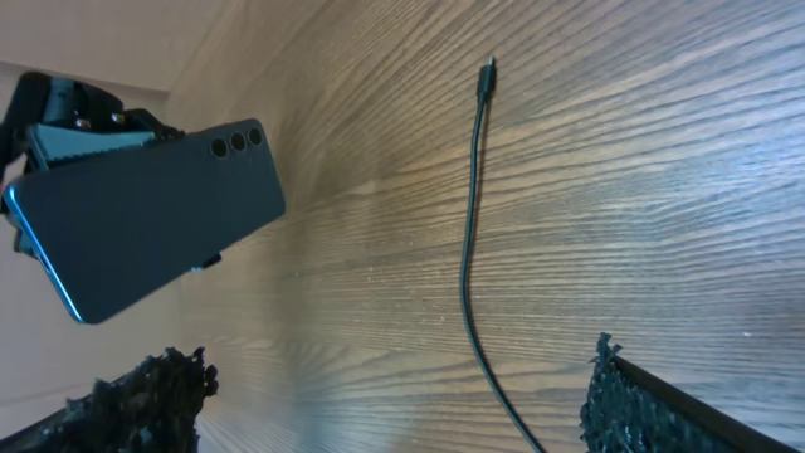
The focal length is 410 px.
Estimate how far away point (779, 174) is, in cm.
18.5
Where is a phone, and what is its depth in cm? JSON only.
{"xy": [127, 215], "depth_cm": 21.0}
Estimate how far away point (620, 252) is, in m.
0.235
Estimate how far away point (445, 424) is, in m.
0.341
